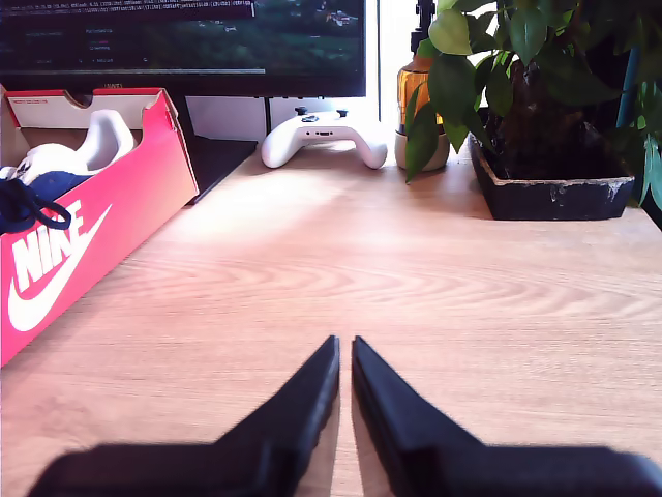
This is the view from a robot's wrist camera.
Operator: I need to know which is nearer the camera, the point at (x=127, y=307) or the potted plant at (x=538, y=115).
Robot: The point at (x=127, y=307).
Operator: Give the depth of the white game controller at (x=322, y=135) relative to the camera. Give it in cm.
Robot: 59cm.
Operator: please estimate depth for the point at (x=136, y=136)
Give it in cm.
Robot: 48cm.
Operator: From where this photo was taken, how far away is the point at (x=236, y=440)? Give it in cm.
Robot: 8cm.
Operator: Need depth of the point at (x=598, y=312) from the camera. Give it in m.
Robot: 0.34m.
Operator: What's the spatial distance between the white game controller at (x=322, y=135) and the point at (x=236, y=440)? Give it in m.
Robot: 0.54m.
